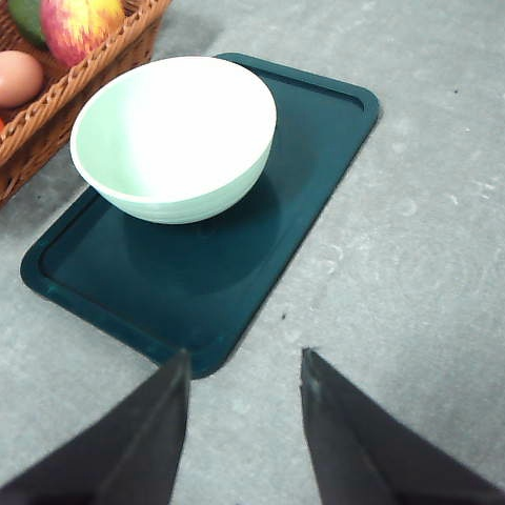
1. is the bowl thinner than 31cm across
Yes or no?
Yes.
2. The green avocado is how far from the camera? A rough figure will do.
Roughly 43cm.
